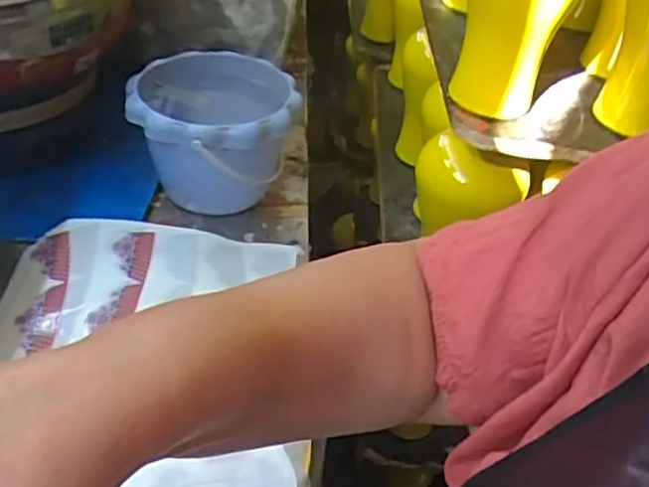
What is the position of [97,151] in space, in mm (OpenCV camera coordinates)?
(-257, -104, 769)

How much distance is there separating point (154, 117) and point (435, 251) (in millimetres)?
340

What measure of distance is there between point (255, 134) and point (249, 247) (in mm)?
112

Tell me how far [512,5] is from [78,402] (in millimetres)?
482

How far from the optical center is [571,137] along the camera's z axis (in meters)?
0.549

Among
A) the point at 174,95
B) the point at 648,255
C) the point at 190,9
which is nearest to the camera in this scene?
the point at 648,255

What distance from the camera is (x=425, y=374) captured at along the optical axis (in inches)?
12.85

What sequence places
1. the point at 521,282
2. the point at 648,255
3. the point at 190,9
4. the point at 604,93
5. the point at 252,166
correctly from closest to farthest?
the point at 648,255
the point at 521,282
the point at 604,93
the point at 252,166
the point at 190,9

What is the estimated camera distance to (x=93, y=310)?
556 mm

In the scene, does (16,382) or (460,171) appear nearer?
(16,382)

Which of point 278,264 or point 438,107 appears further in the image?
point 438,107

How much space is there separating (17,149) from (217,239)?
9.18 inches

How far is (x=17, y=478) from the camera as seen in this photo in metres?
0.160

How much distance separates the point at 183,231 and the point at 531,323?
1.347 feet

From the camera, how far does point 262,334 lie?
0.797 feet

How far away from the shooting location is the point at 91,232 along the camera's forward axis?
24.60 inches

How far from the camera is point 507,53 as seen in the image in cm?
56.6

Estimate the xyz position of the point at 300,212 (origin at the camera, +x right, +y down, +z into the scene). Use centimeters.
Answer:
(-2.5, -3.3, 70.5)

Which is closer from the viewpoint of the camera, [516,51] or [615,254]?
[615,254]

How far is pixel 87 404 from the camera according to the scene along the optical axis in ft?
0.579

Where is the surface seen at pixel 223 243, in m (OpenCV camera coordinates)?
(-0.096, 0.000, 0.640)

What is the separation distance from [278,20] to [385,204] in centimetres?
27.9

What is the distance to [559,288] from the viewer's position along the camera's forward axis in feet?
0.913
